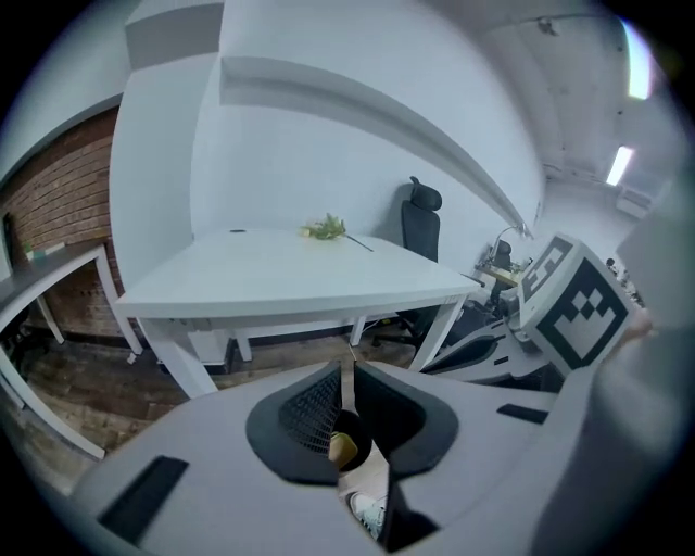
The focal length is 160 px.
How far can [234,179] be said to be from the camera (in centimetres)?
58.5

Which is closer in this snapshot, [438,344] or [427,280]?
[427,280]

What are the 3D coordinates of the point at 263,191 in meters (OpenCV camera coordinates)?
(-0.389, -0.408, 0.664)

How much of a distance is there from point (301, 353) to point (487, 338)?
108.2 centimetres

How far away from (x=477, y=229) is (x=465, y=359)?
196.4 cm

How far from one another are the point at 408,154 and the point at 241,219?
3.415 ft

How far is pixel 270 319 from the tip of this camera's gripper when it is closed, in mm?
166

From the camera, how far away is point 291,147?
62.3cm

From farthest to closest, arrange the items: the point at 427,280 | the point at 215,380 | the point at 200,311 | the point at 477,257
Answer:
the point at 477,257 → the point at 215,380 → the point at 427,280 → the point at 200,311

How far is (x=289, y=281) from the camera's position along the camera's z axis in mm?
252

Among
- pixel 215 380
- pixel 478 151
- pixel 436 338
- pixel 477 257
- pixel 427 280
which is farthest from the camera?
pixel 477 257

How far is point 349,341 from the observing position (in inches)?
47.00

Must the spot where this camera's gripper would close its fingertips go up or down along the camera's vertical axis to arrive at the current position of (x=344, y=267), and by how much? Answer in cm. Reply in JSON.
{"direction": "up", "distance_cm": 7.8}

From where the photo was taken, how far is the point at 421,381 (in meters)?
0.070

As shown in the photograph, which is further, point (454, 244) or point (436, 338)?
point (454, 244)

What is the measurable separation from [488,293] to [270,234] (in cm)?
269.4

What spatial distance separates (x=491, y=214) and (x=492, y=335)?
7.425 ft

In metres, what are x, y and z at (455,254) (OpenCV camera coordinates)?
(1.099, -0.248, 1.473)

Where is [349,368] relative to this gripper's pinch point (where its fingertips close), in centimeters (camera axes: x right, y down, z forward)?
(0.7, 52.4, 86.7)

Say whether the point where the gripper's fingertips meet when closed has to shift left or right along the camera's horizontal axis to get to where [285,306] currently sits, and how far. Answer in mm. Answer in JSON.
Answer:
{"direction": "left", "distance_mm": 91}

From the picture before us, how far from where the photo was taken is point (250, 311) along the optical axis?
0.631 feet

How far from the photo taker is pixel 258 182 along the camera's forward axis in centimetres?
63.9

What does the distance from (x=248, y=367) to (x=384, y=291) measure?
3.253 feet

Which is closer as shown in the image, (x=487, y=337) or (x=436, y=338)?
(x=487, y=337)

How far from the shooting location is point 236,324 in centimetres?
21.7

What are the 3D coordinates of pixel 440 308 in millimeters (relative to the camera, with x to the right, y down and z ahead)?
(327, 105, 523)

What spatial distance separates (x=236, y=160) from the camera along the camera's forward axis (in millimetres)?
552
